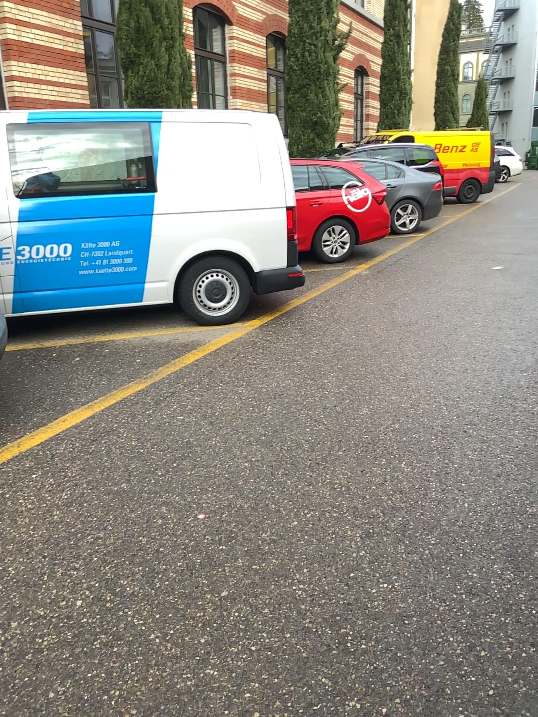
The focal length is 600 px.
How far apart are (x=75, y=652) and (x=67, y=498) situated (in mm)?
964

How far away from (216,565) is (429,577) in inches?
31.9

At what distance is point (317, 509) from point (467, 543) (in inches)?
25.6

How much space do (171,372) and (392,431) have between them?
1.75 m

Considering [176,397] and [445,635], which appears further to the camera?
[176,397]

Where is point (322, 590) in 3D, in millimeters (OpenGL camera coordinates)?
(199, -877, -2176)

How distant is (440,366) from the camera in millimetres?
4344

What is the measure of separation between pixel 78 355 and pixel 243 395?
62.5 inches

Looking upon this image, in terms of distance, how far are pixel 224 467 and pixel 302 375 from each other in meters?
1.38

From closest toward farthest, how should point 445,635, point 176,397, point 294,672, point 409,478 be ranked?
point 294,672
point 445,635
point 409,478
point 176,397

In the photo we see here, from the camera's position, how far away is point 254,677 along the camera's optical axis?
1.82 meters

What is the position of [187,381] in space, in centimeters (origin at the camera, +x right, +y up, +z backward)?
(-57, -21, -422)

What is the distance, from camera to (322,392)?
398 cm

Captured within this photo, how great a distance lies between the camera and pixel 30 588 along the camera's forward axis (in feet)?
7.31

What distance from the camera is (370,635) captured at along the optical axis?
197cm

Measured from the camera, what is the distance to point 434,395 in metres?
3.89

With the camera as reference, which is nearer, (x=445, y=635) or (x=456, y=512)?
(x=445, y=635)

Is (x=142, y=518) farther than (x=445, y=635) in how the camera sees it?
Yes

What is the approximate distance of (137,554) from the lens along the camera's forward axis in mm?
2393

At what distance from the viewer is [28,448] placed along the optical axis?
329cm

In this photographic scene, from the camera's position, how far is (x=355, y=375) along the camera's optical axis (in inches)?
168

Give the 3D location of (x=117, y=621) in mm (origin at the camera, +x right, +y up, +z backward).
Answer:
(-516, -933, -2051)

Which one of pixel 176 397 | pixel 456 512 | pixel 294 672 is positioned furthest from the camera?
pixel 176 397
